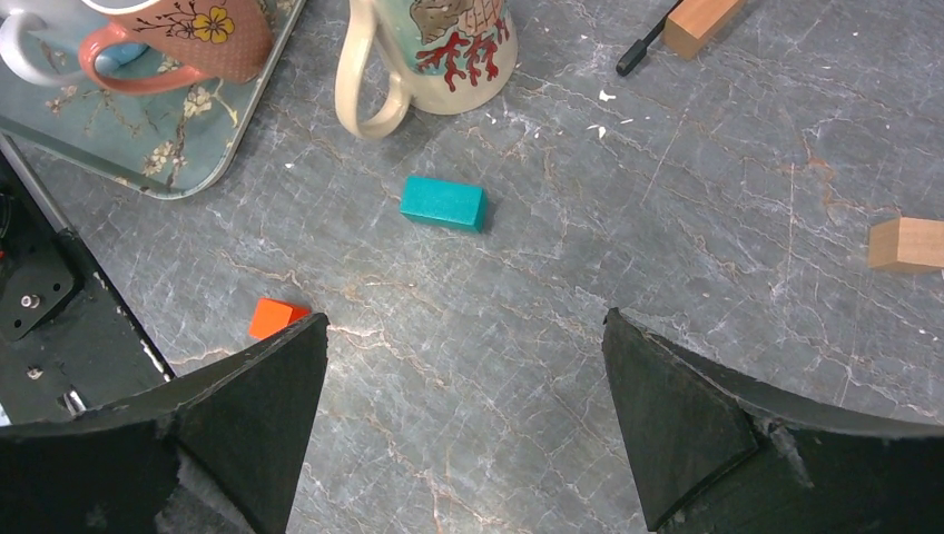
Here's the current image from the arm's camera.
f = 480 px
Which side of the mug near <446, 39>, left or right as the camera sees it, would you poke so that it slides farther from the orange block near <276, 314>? Left.
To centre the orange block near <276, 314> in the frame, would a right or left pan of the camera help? Left.
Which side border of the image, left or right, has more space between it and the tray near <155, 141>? Right.
